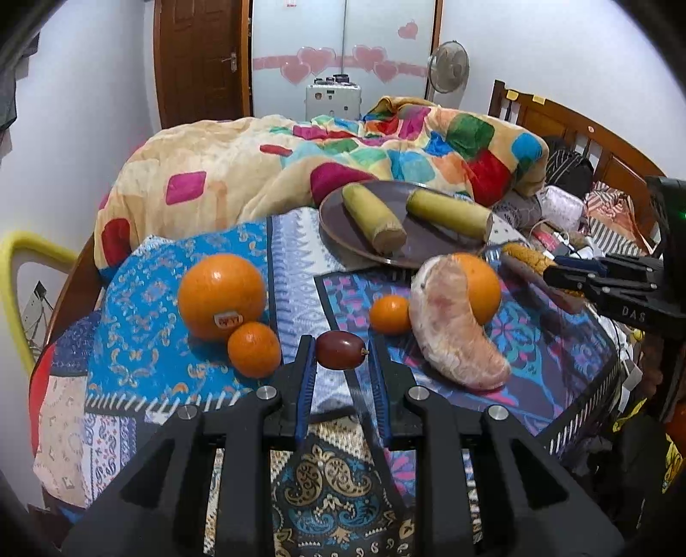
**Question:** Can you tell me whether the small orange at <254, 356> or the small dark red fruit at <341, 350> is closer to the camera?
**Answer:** The small dark red fruit.

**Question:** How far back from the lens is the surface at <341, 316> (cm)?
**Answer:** 20.5 cm.

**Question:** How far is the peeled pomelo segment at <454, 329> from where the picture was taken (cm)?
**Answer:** 15.8 cm.

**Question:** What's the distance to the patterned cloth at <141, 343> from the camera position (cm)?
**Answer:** 17.1 cm.

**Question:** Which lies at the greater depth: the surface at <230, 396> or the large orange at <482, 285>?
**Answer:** The large orange at <482, 285>.

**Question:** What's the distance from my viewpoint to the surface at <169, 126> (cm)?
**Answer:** 183.7 cm.

